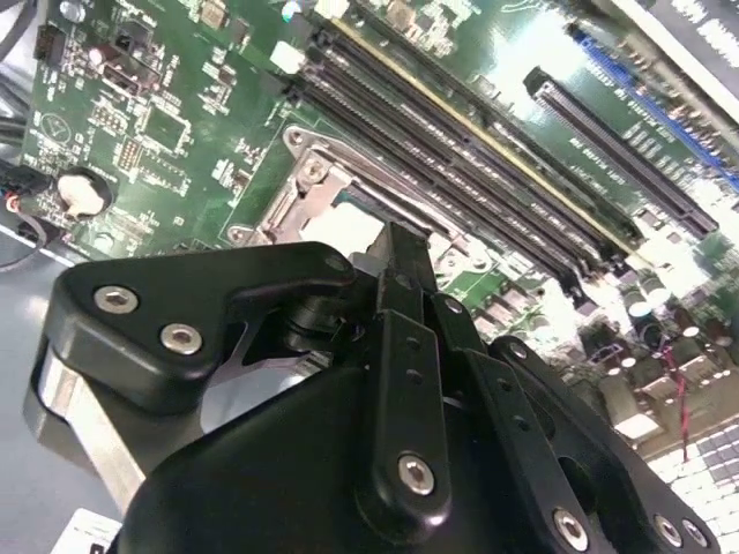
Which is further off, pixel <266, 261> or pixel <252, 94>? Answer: pixel <252, 94>
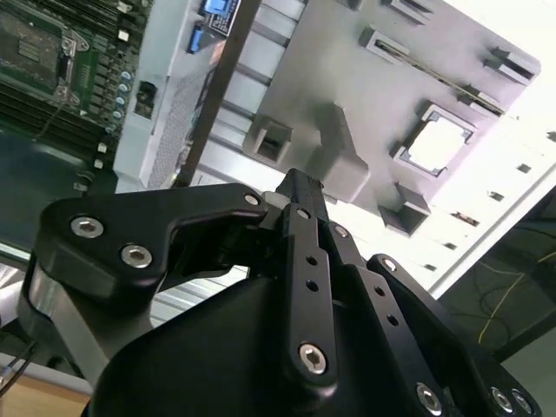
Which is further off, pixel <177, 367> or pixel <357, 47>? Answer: pixel <357, 47>
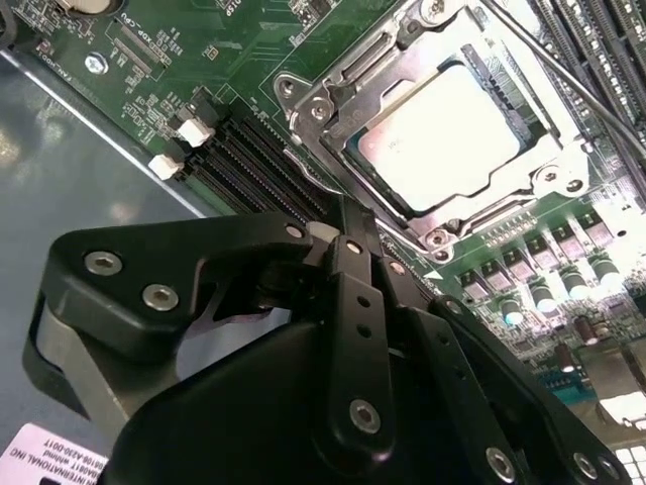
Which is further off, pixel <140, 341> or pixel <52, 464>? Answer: pixel <52, 464>
